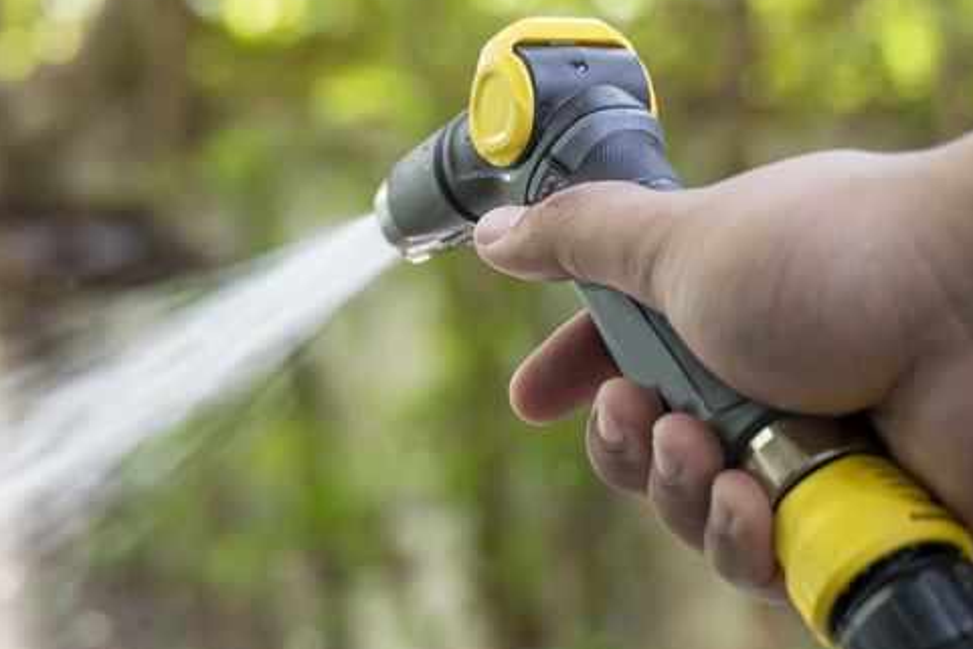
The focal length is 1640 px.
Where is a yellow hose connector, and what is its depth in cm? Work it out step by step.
Position in the image: (852, 530)
Endpoints: (785, 569), (923, 490)
Span in the image = √((923 - 785)² + (569 - 490)²) = 159 px
Actual span ≈ 3.2 cm
Depth = focal length · actual span / span in the image = 1640 · 3.2 / 159 = 33.0 cm
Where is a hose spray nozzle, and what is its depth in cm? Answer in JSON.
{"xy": [800, 461], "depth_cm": 34.7}
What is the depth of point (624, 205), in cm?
37.3
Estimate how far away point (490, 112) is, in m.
0.406
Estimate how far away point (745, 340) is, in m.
0.353
